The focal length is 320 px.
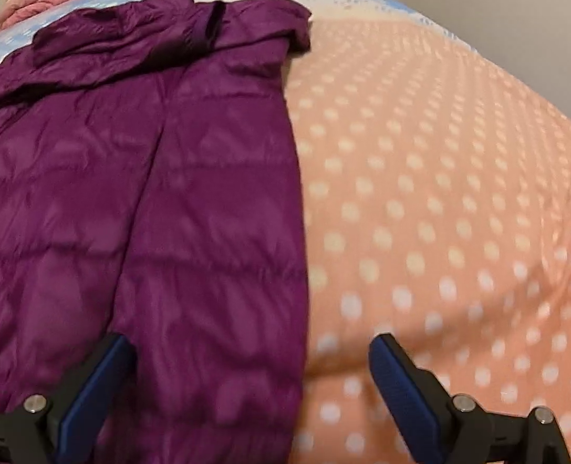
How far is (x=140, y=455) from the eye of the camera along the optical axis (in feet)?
0.241

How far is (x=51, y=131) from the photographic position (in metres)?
0.162

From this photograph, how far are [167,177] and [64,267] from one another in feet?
0.202

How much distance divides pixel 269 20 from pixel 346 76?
9.7 cm

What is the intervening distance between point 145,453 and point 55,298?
0.067 metres

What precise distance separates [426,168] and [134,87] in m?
0.193

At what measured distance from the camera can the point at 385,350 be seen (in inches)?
3.62

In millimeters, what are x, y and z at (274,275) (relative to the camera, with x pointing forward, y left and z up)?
(114, 4, -15)

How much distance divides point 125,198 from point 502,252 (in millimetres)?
175

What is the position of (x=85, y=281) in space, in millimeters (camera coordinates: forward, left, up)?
(105, 76, -19)

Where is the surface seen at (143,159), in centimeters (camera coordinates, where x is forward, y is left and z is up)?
(14.9, 7.1, 3.8)

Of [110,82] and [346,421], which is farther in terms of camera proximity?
[110,82]

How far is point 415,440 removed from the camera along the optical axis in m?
0.067

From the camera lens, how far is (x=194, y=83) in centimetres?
18.9

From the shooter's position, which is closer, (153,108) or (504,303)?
(504,303)

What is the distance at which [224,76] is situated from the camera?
19.2 cm

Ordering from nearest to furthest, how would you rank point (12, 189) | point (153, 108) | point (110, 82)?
1. point (12, 189)
2. point (153, 108)
3. point (110, 82)

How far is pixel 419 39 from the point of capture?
0.323m

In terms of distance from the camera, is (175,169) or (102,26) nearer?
(175,169)

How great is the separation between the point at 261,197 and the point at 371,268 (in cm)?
5.4

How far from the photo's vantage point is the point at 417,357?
4.01 inches

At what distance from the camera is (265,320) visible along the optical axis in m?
0.103

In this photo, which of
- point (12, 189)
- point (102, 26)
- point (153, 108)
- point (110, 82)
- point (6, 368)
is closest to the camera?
point (6, 368)
